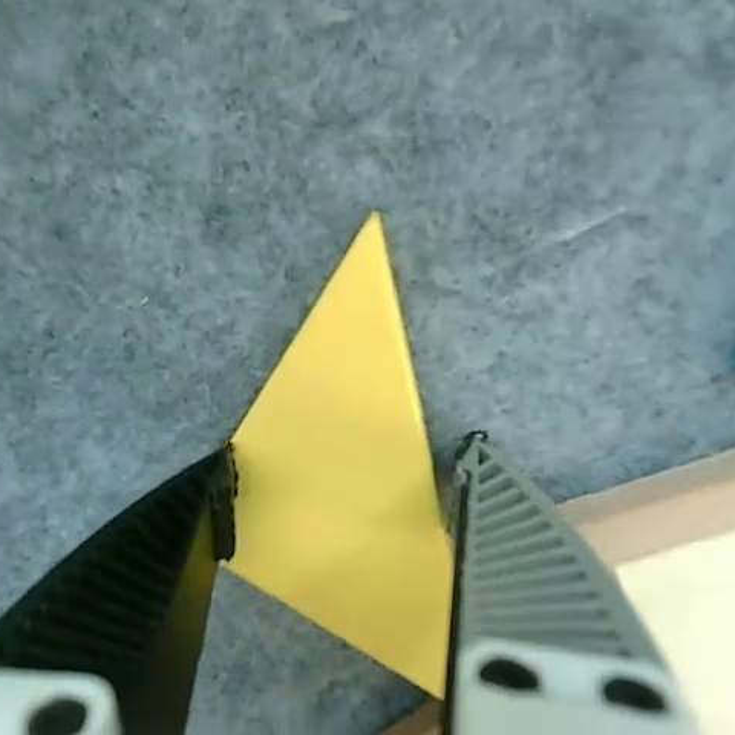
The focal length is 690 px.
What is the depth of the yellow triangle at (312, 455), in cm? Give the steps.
Actual span ≈ 3.5 cm
Opposite edges: (236, 455), (429, 455)
Span in pixels = 429 - 236 = 193 px
Depth = focal length × actual span / span in pixels = 690 × 3.5 / 193 = 12.5 cm
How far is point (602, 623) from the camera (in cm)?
8.1
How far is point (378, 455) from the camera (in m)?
0.12
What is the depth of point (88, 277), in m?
0.12
